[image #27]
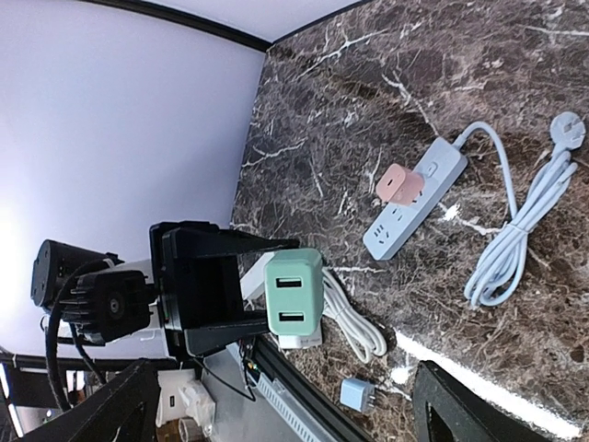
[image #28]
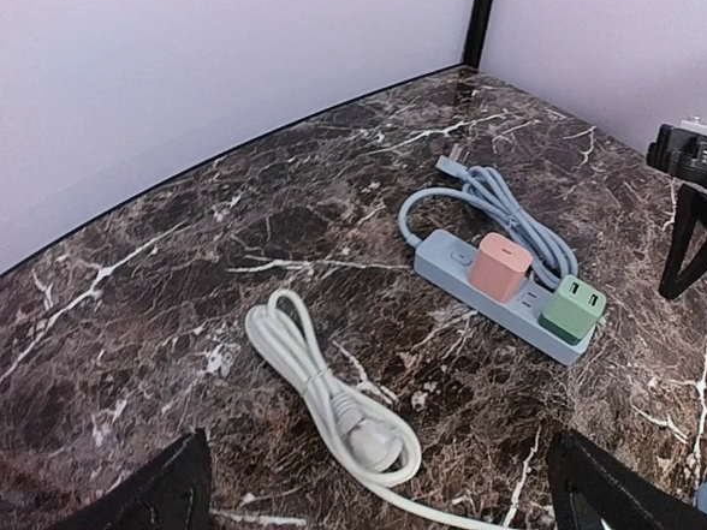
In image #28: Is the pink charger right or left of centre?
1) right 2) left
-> 1)
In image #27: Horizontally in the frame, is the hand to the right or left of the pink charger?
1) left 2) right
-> 1)
